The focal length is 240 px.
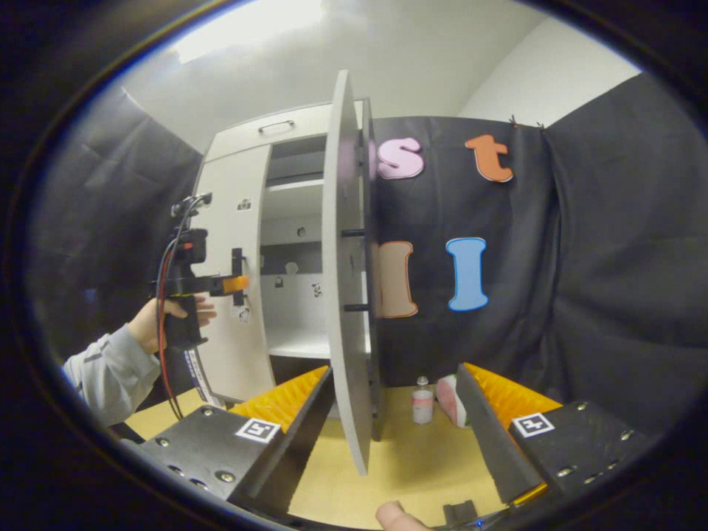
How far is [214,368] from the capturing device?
56.7 cm

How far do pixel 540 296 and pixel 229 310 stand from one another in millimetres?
1163

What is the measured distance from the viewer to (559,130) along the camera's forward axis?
2.157ft

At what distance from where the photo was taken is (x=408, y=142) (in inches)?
36.81

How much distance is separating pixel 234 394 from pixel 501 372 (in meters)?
1.109

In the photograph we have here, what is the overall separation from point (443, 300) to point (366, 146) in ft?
2.296

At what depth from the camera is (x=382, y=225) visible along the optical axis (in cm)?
92.0

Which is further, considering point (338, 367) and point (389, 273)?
point (389, 273)

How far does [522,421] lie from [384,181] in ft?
3.264

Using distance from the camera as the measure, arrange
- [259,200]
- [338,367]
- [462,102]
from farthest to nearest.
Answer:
1. [462,102]
2. [259,200]
3. [338,367]

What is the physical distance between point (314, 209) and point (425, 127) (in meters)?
0.735

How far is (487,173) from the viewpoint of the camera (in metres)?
0.855

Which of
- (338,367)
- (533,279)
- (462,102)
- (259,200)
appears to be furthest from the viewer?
(462,102)

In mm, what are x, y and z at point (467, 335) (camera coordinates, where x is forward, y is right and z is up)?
(874, 468, -336)

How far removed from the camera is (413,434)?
544 millimetres

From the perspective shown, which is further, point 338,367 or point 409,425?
point 409,425

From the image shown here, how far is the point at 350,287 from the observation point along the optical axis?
0.348 metres

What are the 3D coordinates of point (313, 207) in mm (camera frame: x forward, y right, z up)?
(741, -134, 211)

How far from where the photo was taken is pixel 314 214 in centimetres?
83.0

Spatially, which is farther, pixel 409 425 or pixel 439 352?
pixel 439 352

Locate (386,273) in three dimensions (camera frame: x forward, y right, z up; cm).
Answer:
(90.7, 12.3, -3.7)

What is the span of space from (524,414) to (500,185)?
1.082m

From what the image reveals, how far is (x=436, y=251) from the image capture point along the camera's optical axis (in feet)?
2.923
